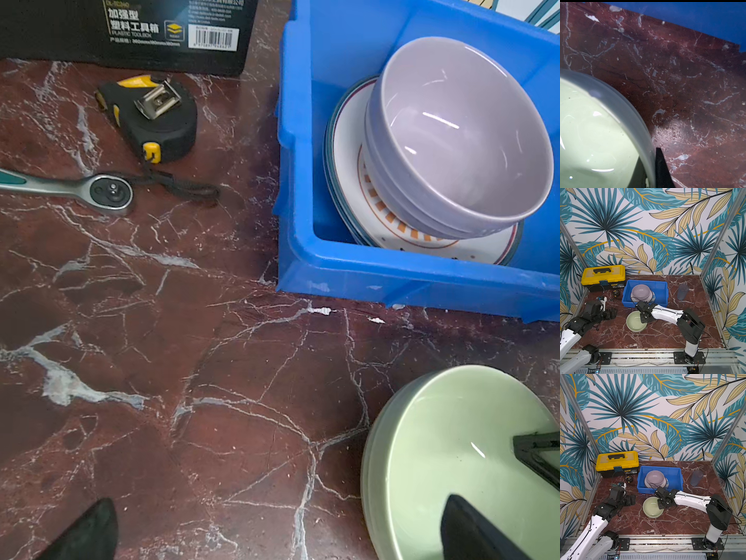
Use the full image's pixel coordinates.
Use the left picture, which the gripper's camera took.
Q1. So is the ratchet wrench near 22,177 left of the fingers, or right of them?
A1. Left.

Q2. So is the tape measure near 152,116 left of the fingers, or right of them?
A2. Left.

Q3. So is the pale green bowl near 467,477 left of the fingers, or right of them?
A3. Right.

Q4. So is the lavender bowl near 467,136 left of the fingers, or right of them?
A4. Right.

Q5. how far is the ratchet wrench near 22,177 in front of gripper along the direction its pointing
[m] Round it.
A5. Approx. 0.21m.

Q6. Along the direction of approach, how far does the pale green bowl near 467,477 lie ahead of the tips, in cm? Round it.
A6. Approx. 13cm.

